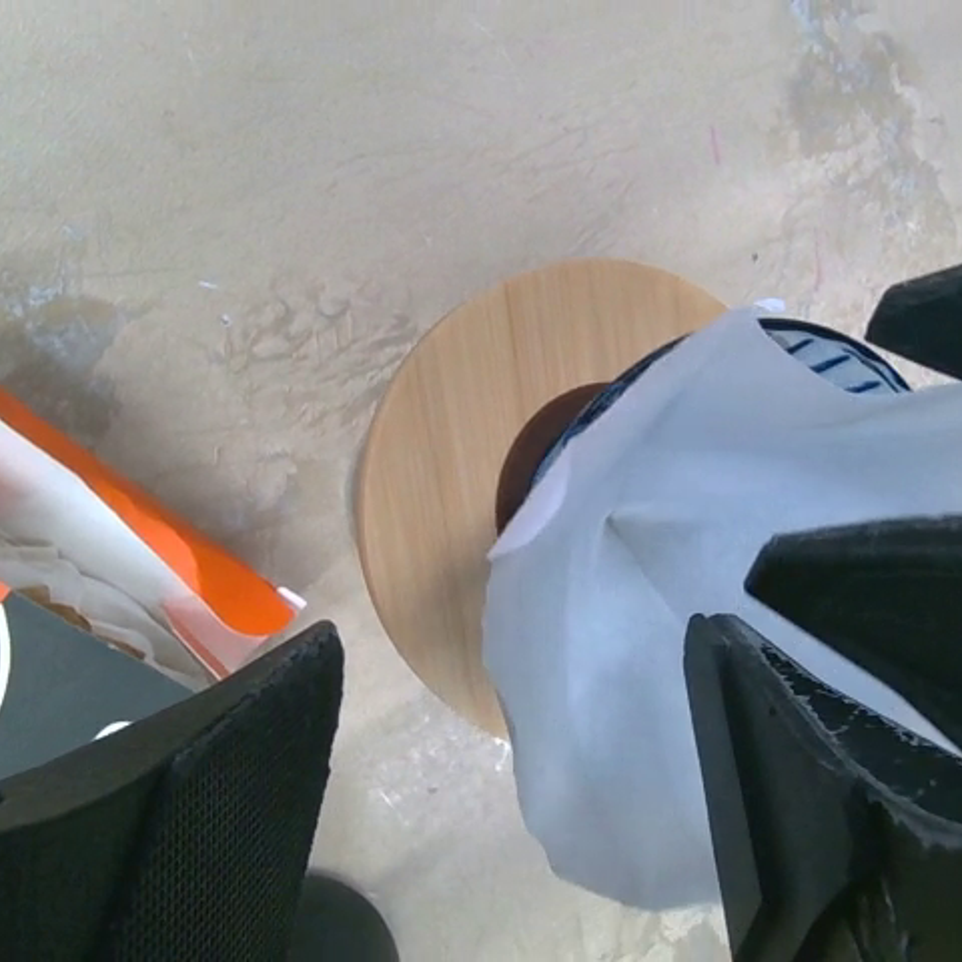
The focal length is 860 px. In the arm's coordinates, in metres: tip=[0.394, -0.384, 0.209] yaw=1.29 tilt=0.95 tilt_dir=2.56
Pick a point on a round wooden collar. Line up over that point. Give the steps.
Round wooden collar: pixel (564, 325)
Spot straight below the gripper: (453, 605)
Offset right in the image ≈ 0.024 m
Offset up in the image ≈ 0.064 m
Image right, in the arm's axes = (cos(yaw), sin(yaw)) = (cos(1.29), sin(1.29)) = (0.277, 0.961)
Image up, in the arm's axes = (-sin(yaw), cos(yaw)) = (-0.961, 0.277)
Move = offset right × image right + offset up × image up = 0.024 × (0.277, 0.961) + 0.064 × (-0.961, 0.277) = (-0.055, 0.041) m
New position = tip + move = (0.394, -0.384) + (-0.055, 0.041) = (0.339, -0.343) m
Distance to move = √((-0.055)² + 0.041²) = 0.069 m
Lined up before the move (within 0.02 m)? 0.069 ≥ 0.02, so no
